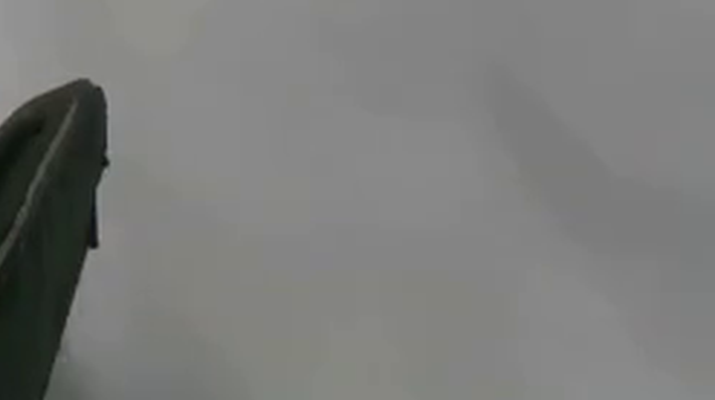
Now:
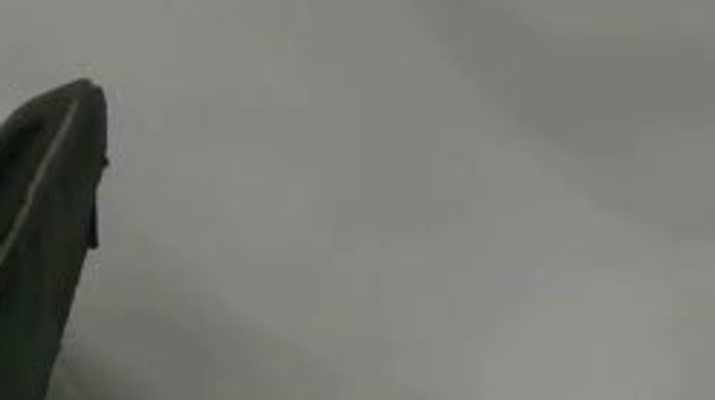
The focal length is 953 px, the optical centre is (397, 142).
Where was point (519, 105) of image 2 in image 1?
[582, 307]
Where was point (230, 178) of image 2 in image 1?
[295, 319]
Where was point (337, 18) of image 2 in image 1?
[428, 202]
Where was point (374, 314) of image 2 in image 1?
out of view
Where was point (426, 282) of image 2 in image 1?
out of view
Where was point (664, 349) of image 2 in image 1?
out of view
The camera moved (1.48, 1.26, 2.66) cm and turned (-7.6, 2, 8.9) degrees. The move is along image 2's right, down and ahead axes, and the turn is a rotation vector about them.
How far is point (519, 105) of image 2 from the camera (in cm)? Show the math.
Same point in image 1: (582, 307)
Lens distortion: small
Without the rotation = (582, 307) rotated by (7.6, -2, -8.9) degrees = (559, 152)
Shift in y = 152 - 105 = 47 px
Pixels from centre = 152 - 142 = 10 px
Depth = (focal length * move down - pixels from centre * move ahead) / shift = (953 * 1.26 - 10 * 2.66) / 47 = (1200.78 - 26.6) / 47 = 1174.18 / 47 = 25.0 cm
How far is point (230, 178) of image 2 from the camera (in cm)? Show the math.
Same point in image 1: (295, 319)
Lens distortion: small
Without the rotation = (295, 319) rotated by (7.6, -2, -8.9) degrees = (282, 208)
Shift in x = 282 - 230 = 52 px
Pixels from centre = 282 - 397 = -115 px
Depth = (focal length * move right - pixels from centre * move ahead) / shift = (953 * 1.48 - (-115) * 2.66) / 52 = (1410.44 - (-305.9)) / 52 = 1716.34 / 52 = 33.0 cm
